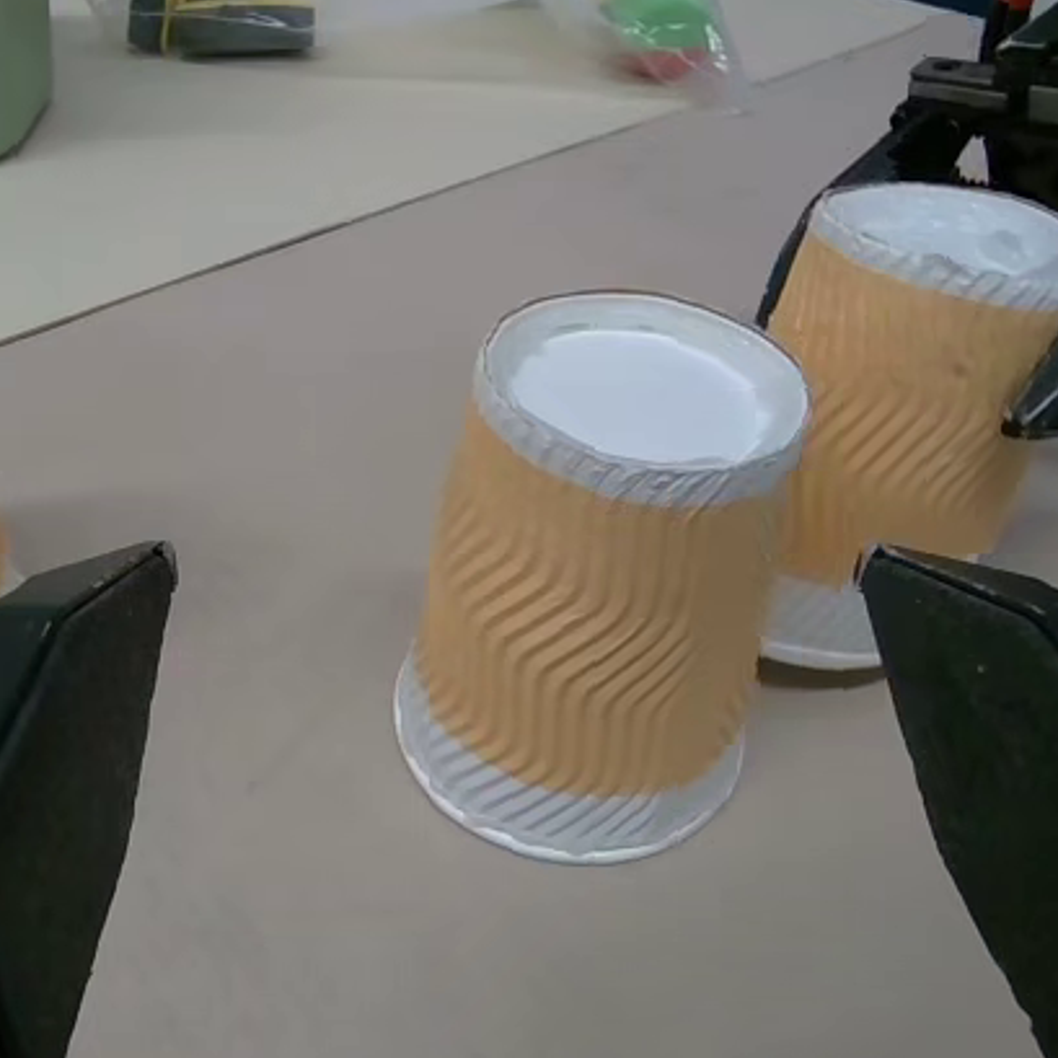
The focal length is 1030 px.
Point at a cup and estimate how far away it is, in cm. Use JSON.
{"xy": [575, 681], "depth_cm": 16.8}
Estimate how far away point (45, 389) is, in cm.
29.2
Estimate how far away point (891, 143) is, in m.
0.237
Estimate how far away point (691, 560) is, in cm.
15.9
